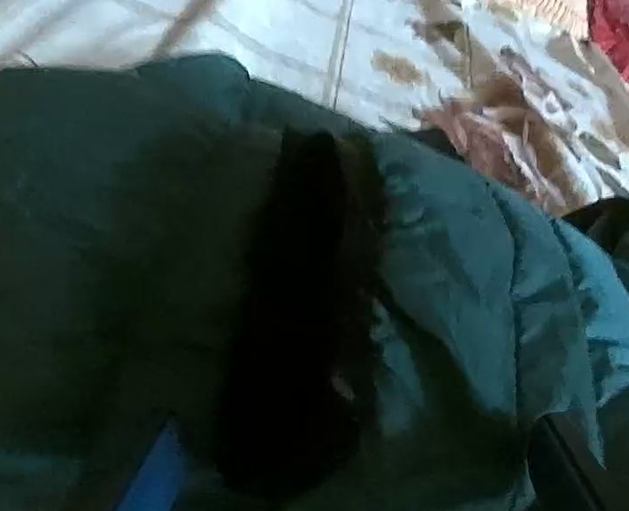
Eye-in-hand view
Query: If I'm looking through this camera, how far away is the surface at (92, 161)?
Result: ~15.5 cm.
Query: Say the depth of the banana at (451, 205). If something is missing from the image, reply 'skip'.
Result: skip
Query: Depth of the surface at (170, 229) from the viewer?
Result: ~15.1 cm.
Query: Estimate the camera's range to the dark green quilted puffer jacket at (453, 372). If something is missing from the image, reply 'skip'.
Result: ~11.1 cm.
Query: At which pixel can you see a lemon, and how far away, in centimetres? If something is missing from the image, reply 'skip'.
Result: skip
